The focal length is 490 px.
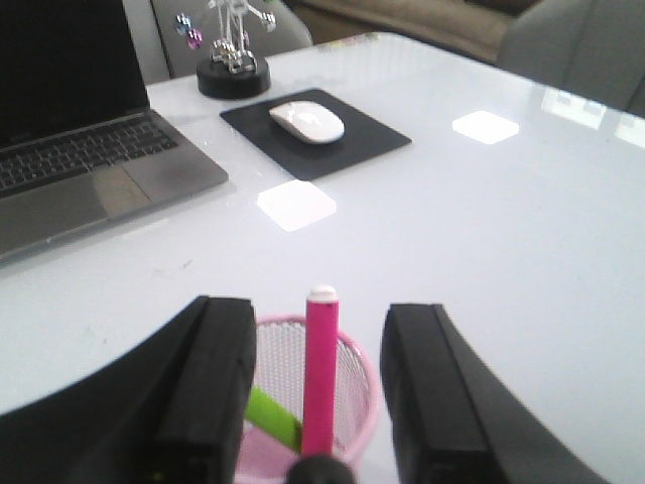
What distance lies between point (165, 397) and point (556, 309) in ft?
1.237

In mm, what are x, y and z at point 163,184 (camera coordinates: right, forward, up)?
(-162, 502, 36)

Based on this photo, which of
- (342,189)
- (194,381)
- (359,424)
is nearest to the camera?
(194,381)

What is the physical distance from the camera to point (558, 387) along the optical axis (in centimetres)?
33.7

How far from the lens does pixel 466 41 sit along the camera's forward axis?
126.6 cm

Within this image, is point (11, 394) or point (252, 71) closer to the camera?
point (11, 394)

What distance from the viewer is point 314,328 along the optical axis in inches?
9.06

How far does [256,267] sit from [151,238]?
0.105 metres

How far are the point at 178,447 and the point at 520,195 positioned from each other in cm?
50.0

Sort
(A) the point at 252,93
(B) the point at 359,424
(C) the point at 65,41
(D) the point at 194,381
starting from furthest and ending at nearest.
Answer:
(A) the point at 252,93
(C) the point at 65,41
(B) the point at 359,424
(D) the point at 194,381

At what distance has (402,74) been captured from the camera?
775 millimetres

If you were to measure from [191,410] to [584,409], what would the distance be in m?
0.324

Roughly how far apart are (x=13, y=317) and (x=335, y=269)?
0.249m

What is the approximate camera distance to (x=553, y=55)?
817mm

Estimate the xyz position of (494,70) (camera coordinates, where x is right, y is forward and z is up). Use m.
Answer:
(0.273, 0.795, 0.239)

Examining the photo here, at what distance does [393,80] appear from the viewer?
75.6cm

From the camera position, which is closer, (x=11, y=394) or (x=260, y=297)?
(x=11, y=394)

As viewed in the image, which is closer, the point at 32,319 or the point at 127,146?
the point at 32,319

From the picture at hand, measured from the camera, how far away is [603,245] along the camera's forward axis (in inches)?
17.90

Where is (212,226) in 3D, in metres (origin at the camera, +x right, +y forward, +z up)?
(-0.105, 0.465, -0.006)

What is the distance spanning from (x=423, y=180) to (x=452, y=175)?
35 mm

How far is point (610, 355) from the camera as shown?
1.177 ft

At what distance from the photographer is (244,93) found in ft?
2.257
